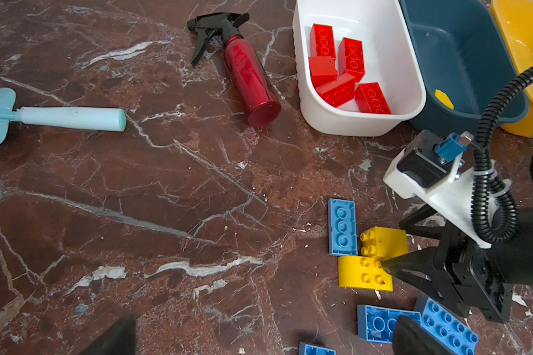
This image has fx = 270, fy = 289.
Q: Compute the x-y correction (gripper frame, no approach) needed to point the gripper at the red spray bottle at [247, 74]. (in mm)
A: In the gripper's frame, pointing the fingers straight at the red spray bottle at [247, 74] calls for a shift of 16 millimetres to the left and 49 millimetres up.
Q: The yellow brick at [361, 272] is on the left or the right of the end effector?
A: It's right for the yellow brick at [361, 272].
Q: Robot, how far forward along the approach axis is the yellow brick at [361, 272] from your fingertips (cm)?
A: Still 16.2 centimetres.
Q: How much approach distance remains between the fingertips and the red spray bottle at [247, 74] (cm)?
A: It's 29.8 centimetres.
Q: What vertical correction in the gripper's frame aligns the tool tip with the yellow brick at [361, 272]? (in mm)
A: For the arm to point straight at the yellow brick at [361, 272], its up/down shift in the gripper's frame is 132 millimetres down.
